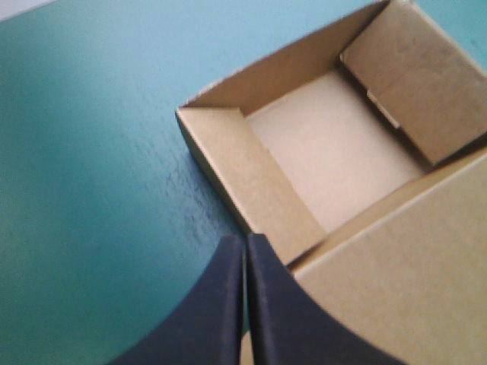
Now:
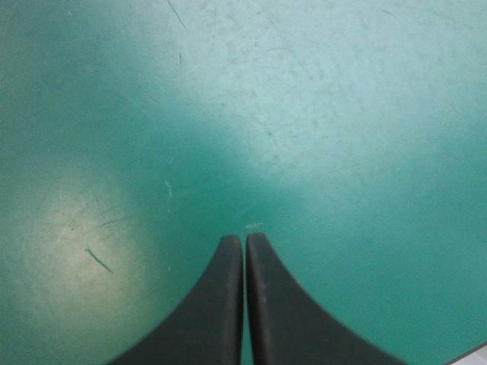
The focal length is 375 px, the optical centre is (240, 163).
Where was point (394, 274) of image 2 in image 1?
out of view
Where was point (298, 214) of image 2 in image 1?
out of view
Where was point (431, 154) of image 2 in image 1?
out of view
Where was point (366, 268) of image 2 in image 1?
out of view
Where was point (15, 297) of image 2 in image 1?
out of view
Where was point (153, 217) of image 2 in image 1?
out of view
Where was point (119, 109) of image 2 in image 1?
out of view
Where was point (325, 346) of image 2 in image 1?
on the gripper
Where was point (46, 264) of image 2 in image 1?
out of view
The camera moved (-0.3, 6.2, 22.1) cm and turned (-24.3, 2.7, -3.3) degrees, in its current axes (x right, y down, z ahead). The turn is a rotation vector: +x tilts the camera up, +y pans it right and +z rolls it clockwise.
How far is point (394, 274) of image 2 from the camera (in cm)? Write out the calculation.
Same point in image 1: out of view, so can't triangulate
Estimated depth ≈ 21.9 cm
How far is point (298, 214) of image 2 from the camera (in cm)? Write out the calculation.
Same point in image 1: out of view, so can't triangulate
Estimated depth ≈ 21.3 cm
